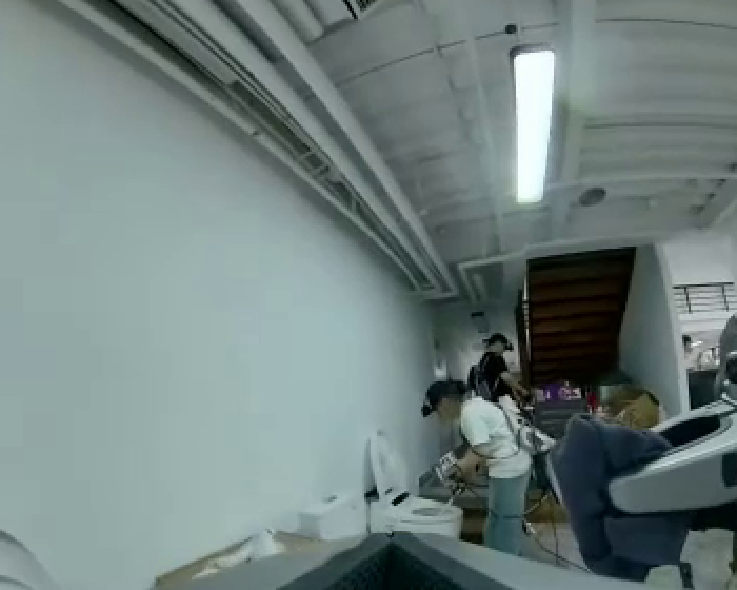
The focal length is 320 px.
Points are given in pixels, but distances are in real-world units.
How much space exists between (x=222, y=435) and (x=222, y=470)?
0.442 ft

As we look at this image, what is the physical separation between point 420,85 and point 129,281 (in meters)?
1.66

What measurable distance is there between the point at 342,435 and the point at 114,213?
1.55m

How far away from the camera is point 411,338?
3.32 meters

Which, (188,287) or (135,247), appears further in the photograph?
(188,287)

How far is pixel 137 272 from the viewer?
937mm

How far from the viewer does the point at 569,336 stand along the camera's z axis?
11.778ft

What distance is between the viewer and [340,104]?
142.5 cm

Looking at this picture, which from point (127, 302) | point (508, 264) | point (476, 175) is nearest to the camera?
point (127, 302)

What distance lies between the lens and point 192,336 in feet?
3.51

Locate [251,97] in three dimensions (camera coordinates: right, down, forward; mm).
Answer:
(-570, -990, 1498)

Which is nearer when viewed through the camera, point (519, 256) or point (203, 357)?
point (203, 357)

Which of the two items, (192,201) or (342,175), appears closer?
(192,201)

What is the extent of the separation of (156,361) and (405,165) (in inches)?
78.18

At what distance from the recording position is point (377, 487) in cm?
183.1

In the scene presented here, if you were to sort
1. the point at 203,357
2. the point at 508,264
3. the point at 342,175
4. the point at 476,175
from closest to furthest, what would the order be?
1. the point at 203,357
2. the point at 342,175
3. the point at 476,175
4. the point at 508,264

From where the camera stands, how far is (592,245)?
106.77 inches

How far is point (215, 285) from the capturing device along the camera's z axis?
1225 mm

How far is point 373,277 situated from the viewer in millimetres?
2691

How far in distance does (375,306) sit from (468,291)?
1678 mm

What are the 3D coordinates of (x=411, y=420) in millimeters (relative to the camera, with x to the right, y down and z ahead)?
(413, 1200, 2872)

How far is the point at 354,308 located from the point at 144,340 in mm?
1504

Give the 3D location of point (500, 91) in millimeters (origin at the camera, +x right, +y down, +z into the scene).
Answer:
(698, -1175, 1646)
